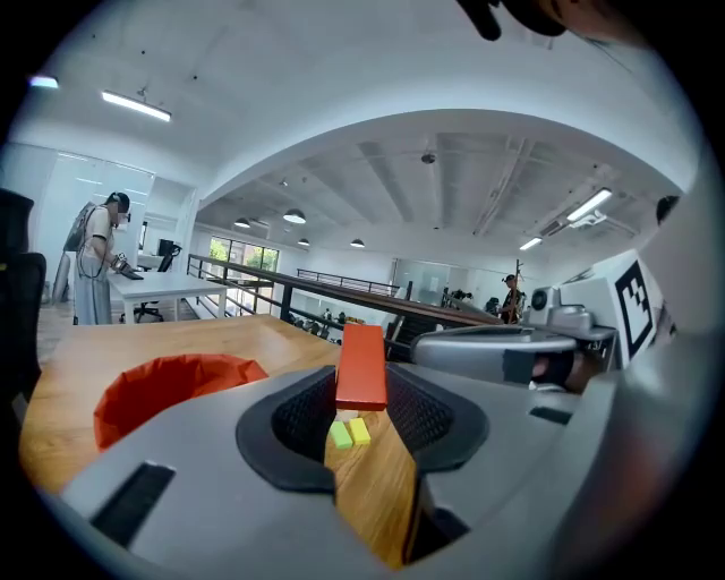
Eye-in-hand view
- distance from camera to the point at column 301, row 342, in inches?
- ~27.1 in
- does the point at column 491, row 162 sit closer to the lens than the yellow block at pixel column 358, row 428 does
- no
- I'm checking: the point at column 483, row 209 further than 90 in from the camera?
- yes
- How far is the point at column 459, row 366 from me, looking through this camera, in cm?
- ~9.1 cm
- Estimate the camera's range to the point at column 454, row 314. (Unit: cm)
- ~70.3 cm
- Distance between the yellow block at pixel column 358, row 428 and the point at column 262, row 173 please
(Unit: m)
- ~2.436 m
